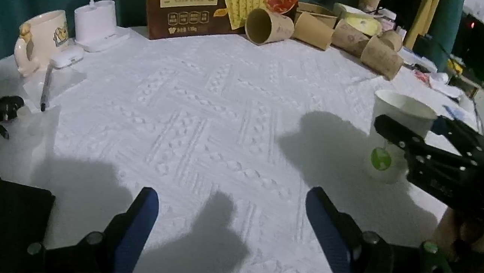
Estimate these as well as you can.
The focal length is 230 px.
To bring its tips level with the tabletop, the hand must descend 5.5 cm.
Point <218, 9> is 5.5 cm above the tabletop.
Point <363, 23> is 7.3 cm above the tabletop.
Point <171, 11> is 5.2 cm above the tabletop.
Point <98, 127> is 0.0 cm above the tabletop.
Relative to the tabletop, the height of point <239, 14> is 4.5 cm.
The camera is 16.8 cm above the tabletop.
